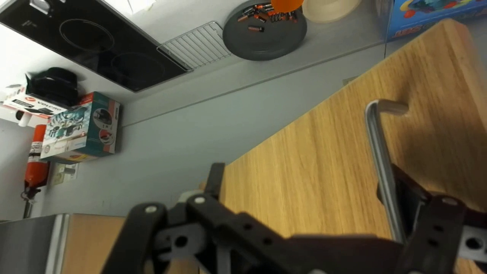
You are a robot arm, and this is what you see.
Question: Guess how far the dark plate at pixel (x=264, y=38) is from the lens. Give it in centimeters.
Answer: 90.2 cm.

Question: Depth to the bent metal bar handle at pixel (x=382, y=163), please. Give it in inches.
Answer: 5.7 in.

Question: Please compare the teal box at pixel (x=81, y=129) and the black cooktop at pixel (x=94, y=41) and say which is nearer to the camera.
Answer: The black cooktop.

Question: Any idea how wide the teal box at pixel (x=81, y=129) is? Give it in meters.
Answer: 0.321 m.

